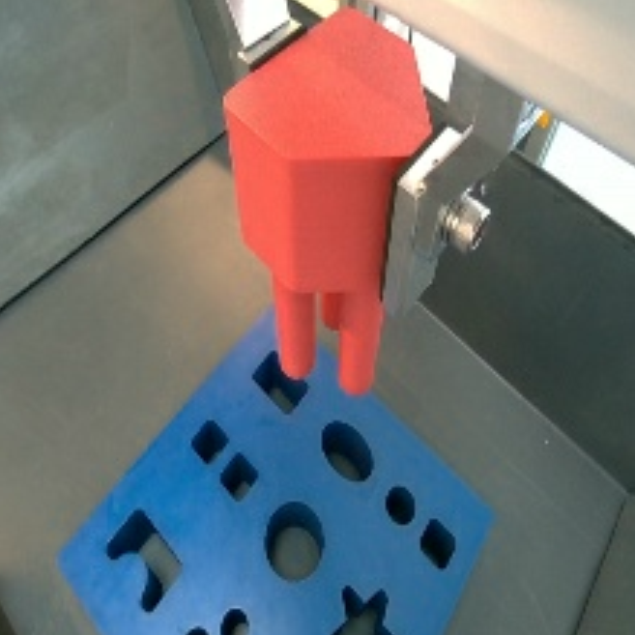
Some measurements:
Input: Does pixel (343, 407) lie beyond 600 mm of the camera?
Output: nope
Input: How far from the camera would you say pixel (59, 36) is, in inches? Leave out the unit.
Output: 18.4
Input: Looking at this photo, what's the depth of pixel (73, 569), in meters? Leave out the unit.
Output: 0.310
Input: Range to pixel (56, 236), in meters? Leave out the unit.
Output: 0.482
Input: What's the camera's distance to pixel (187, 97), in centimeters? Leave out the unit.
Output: 55.6
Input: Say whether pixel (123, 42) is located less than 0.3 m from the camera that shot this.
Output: nope
